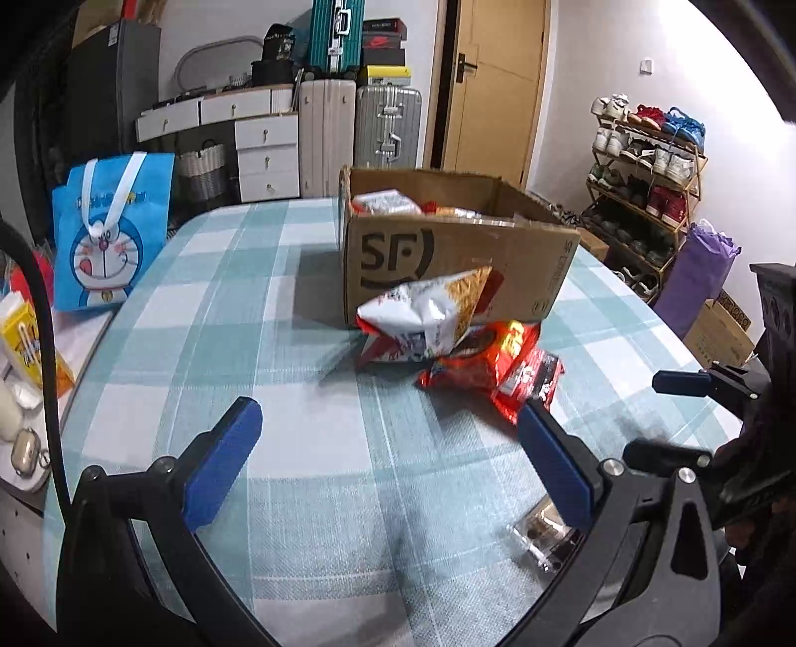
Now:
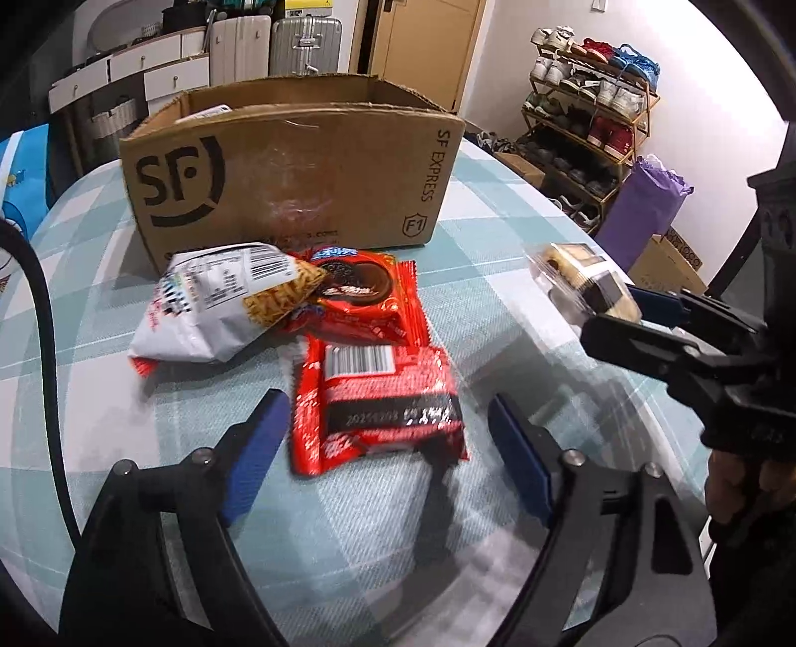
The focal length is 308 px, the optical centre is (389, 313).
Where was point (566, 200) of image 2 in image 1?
[628, 271]
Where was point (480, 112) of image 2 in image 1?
[547, 184]
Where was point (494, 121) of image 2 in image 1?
[559, 192]
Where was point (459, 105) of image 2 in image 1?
[527, 176]
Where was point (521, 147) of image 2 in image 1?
[586, 220]
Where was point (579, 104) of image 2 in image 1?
[637, 174]
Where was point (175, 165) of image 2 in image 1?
[396, 245]
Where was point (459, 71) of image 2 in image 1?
[526, 142]
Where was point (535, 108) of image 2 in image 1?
[598, 180]
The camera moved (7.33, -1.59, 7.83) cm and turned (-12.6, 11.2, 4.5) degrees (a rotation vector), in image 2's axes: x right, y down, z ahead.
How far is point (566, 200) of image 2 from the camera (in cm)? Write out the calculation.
Same point in image 1: (628, 271)
Lens distortion: too large to triangulate
Depth by eye ≈ 160.6 cm
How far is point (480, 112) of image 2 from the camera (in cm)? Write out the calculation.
Same point in image 1: (547, 184)
Lens distortion: too large to triangulate
Depth by eye ≈ 251.5 cm
